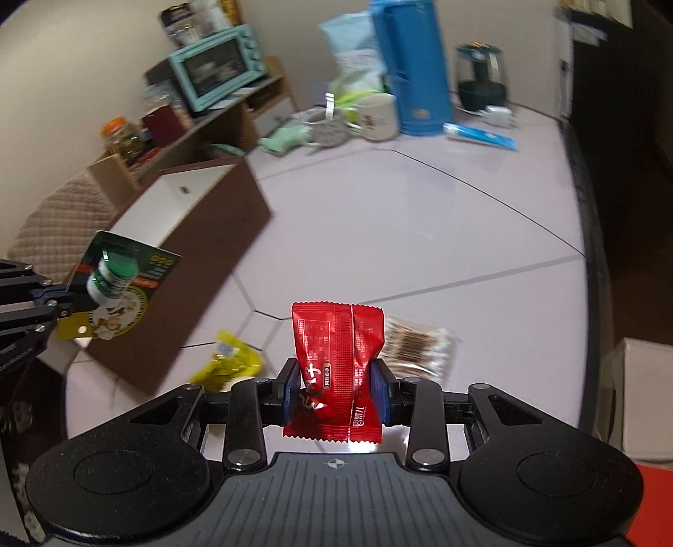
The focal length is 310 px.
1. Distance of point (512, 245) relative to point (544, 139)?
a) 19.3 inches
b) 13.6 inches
b) 13.6 inches
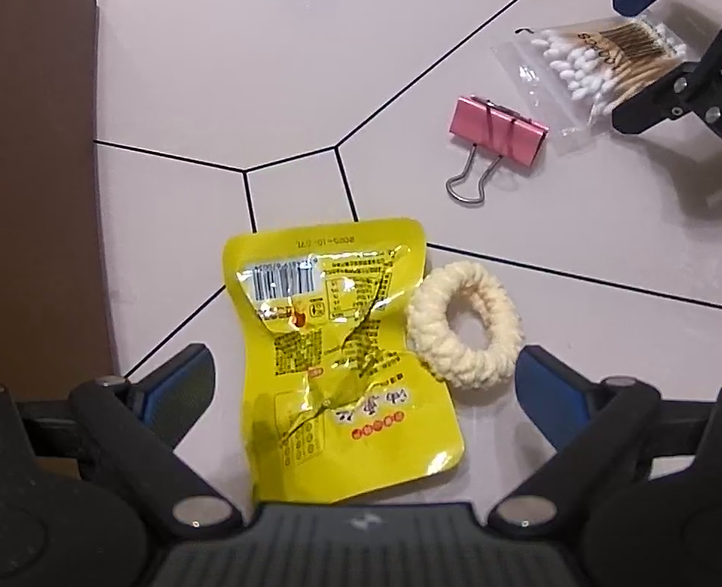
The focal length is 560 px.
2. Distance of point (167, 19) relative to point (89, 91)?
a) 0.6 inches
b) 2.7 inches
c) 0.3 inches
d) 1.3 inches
b) 2.7 inches
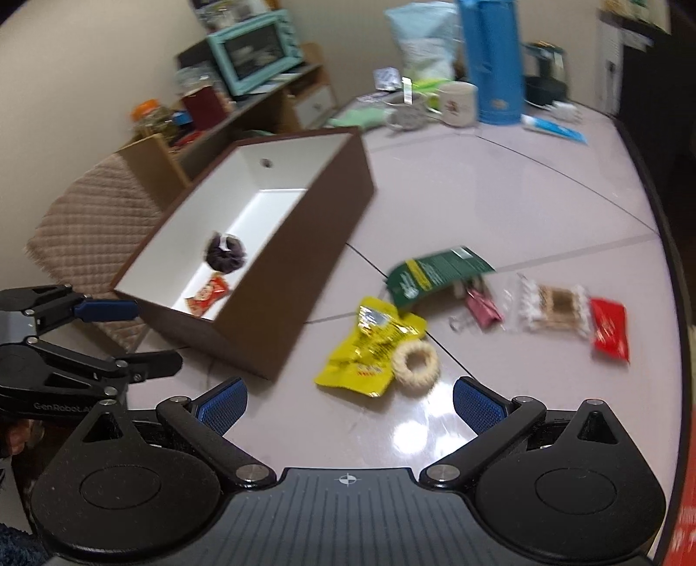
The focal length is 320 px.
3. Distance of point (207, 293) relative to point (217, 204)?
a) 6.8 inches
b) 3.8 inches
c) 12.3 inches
a) 6.8 inches
